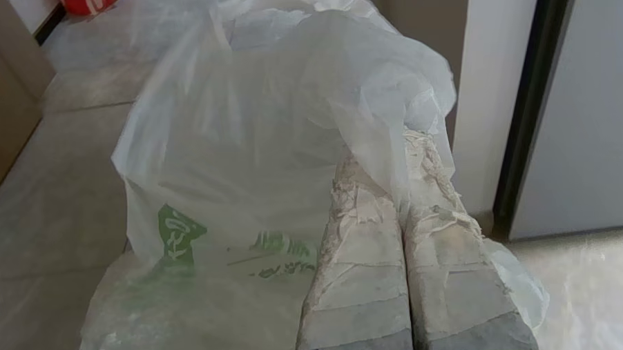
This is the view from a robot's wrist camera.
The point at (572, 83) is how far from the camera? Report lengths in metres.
0.59 metres or so.
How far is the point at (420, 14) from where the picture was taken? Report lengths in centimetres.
Depth: 80 centimetres.
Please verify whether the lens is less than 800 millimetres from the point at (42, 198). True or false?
False.
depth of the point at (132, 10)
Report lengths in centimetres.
About 190 centimetres.
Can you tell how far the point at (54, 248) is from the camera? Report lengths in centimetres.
I'd estimate 106 centimetres.
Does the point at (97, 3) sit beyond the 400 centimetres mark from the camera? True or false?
False.
